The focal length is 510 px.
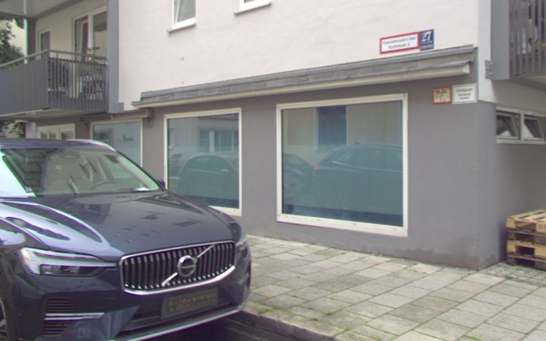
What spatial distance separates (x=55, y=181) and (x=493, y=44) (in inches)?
202

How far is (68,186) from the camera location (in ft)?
18.4

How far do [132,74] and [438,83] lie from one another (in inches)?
283

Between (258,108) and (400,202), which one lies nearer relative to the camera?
(400,202)

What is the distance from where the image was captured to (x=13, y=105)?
1182 centimetres

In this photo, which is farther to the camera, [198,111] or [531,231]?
[198,111]

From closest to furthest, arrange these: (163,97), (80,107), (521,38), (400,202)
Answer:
(521,38)
(400,202)
(163,97)
(80,107)

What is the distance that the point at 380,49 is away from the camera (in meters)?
6.49

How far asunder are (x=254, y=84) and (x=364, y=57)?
7.07 feet

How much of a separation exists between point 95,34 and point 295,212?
25.2ft

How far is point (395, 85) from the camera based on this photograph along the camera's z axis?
640 cm

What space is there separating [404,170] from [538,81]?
2.24 metres

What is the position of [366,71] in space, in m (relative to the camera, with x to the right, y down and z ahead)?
(1.26, -1.29, 6.64)

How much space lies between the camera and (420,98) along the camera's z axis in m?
6.13

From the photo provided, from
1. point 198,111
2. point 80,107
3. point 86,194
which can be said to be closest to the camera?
point 86,194

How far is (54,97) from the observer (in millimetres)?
13011

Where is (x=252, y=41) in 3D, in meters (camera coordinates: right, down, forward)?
(-0.32, -2.05, 8.29)

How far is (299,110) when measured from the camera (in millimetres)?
7829

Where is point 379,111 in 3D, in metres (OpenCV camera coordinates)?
(1.46, -0.78, 6.85)

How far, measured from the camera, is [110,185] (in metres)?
5.78

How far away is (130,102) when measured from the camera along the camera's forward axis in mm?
11071

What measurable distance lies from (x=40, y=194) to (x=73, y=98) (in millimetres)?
7620

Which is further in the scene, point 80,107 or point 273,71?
point 80,107
